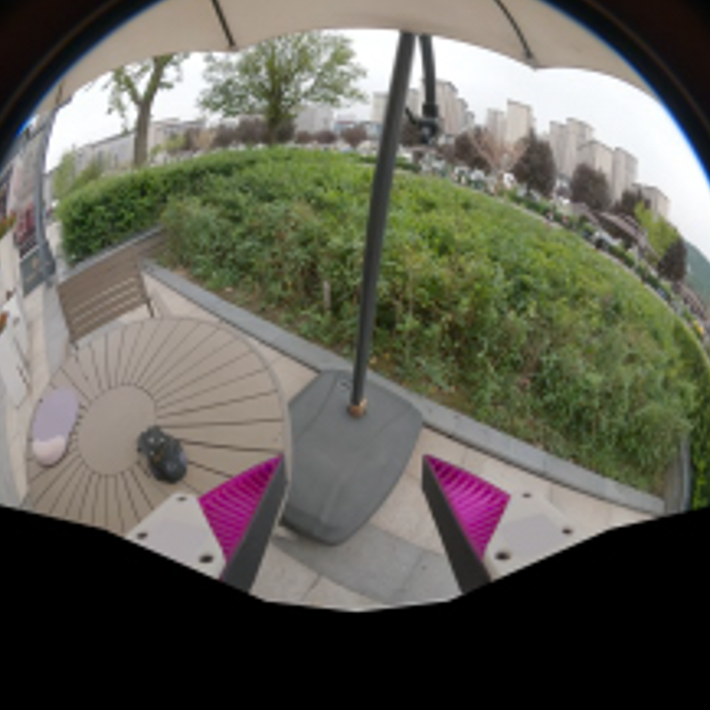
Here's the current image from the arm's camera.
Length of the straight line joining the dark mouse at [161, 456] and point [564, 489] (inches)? 75.0
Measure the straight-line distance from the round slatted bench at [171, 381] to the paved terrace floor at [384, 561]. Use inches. 41.9
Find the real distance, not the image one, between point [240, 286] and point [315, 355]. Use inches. 40.6
